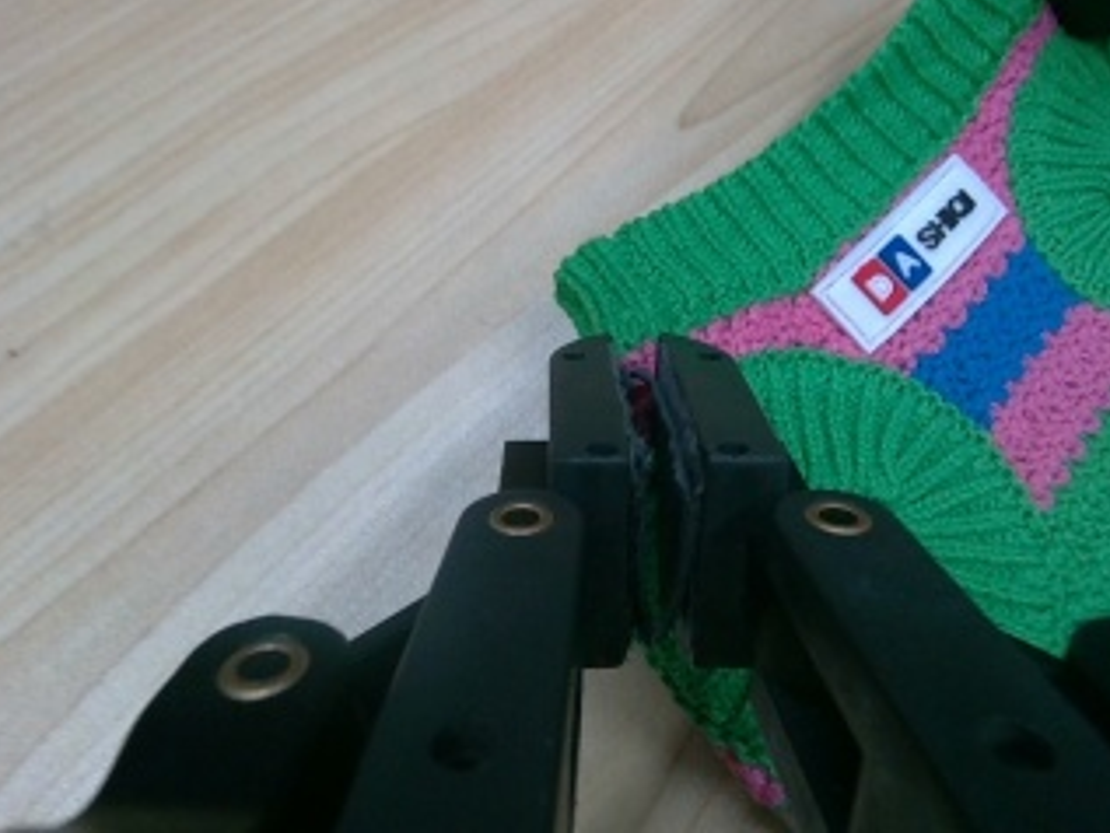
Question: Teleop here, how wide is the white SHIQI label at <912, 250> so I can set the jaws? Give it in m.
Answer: 0.013 metres

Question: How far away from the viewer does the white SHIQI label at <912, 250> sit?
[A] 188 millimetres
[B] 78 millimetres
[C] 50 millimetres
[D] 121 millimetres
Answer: [D] 121 millimetres

